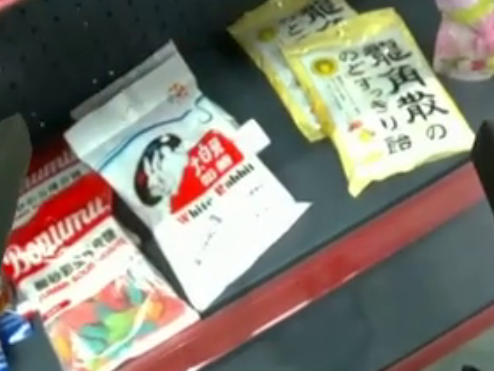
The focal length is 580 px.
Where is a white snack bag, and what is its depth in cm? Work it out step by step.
Location: (215, 206)
Edge pixels: (114, 95), (254, 260)
Size in the image = √((254 - 114)² + (260 - 95)²) = 216 px
Real size ≈ 21.1 cm
Distance = focal length · real size / size in the image = 580 · 21.1 / 216 = 56.7 cm
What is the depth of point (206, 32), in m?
0.663
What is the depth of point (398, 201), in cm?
53.1
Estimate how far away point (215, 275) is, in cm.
51.3
